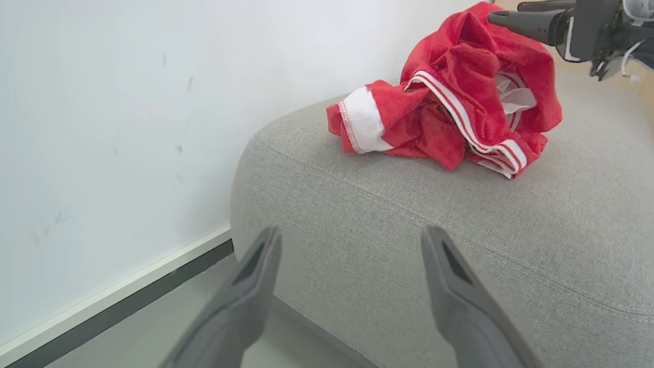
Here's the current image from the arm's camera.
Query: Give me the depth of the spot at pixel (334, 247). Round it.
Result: The depth is 0.41 m.
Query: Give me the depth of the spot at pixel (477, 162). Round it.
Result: The depth is 0.40 m.
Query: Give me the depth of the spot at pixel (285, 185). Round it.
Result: The depth is 0.44 m.
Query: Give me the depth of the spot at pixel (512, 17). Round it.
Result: The depth is 0.36 m.
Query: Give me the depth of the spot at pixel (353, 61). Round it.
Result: The depth is 0.84 m.
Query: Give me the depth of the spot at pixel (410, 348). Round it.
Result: The depth is 0.38 m.
